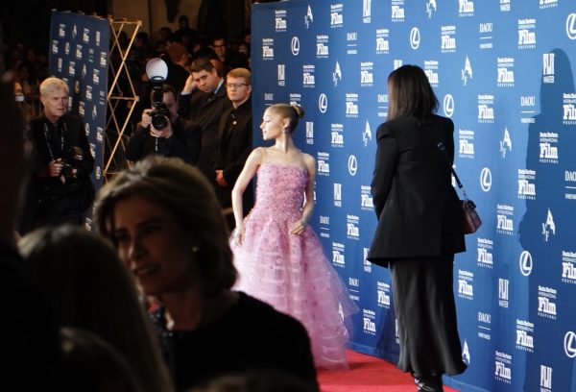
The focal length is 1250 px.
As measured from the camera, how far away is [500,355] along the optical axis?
7223 mm

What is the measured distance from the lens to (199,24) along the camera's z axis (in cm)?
2153

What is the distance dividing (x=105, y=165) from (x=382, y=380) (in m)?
9.15

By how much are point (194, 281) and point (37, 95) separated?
13.6m

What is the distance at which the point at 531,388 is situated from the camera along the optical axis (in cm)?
690

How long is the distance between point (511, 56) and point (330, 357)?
250 cm

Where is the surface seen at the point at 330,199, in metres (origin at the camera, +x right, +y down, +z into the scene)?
(0.31, 0.02, 9.15)

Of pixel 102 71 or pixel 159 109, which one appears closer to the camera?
pixel 159 109

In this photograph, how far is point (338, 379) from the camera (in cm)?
810

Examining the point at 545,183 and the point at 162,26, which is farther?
the point at 162,26

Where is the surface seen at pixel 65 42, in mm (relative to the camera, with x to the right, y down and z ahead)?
(-2507, -1727, 14047)

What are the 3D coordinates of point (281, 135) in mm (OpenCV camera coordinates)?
(-43, -409, 8492)

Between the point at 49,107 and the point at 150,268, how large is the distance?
23.4ft

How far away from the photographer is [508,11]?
7.09 m

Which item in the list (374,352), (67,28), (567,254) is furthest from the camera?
(67,28)

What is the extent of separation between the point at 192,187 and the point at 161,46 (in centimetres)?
1575

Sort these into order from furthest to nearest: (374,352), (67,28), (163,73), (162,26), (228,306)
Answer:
(162,26)
(67,28)
(163,73)
(374,352)
(228,306)

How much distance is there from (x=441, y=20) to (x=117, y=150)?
352 inches

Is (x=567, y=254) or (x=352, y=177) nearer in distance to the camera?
(x=567, y=254)

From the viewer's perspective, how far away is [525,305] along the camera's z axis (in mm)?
6949

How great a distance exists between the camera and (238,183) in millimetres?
8523

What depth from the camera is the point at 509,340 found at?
281 inches

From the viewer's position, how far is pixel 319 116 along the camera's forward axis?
30.3 ft
